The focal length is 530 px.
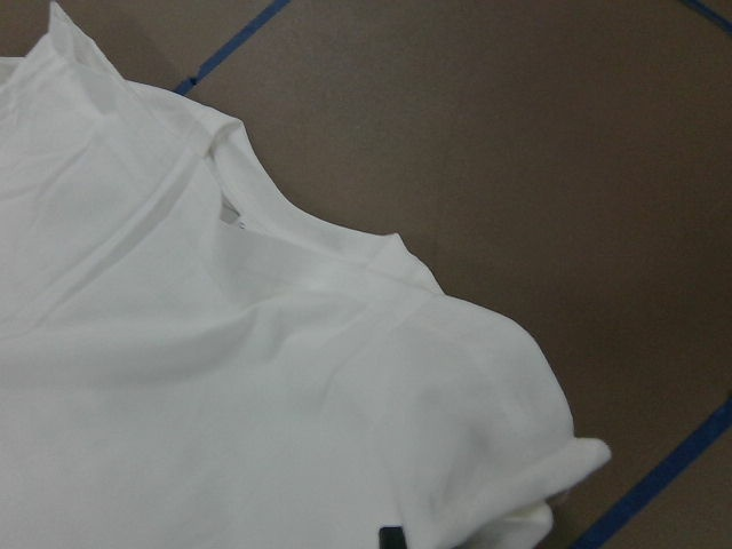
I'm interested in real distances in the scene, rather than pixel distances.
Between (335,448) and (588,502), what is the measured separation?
0.13m

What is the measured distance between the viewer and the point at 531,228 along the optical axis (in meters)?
0.31

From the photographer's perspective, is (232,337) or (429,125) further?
(429,125)

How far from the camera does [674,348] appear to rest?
28.4 centimetres

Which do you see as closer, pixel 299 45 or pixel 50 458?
pixel 50 458

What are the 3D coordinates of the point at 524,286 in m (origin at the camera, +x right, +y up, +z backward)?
(0.091, -0.008, -0.306)

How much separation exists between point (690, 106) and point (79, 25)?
0.45 m

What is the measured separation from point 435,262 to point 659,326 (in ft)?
0.42

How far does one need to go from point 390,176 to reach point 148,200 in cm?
16.3

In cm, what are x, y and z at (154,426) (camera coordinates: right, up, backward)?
(-12.7, -9.2, -31.6)

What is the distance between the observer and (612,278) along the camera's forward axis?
29.8 centimetres

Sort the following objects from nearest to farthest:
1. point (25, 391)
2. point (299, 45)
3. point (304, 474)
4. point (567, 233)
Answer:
point (304, 474)
point (567, 233)
point (25, 391)
point (299, 45)

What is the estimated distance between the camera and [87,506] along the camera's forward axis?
0.30 m

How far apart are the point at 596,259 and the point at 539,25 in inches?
6.40

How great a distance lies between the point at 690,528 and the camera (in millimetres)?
263

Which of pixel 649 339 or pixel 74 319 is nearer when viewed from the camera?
pixel 649 339

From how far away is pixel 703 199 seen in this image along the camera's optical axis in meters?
0.30

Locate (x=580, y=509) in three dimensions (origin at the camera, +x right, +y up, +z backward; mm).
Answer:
(110, -123, -274)

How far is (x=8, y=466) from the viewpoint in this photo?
322 millimetres

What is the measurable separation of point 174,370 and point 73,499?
0.297ft

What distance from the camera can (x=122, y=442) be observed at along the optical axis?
0.32 m

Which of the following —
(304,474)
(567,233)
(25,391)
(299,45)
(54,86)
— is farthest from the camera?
(54,86)

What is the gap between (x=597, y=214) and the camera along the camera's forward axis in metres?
0.31
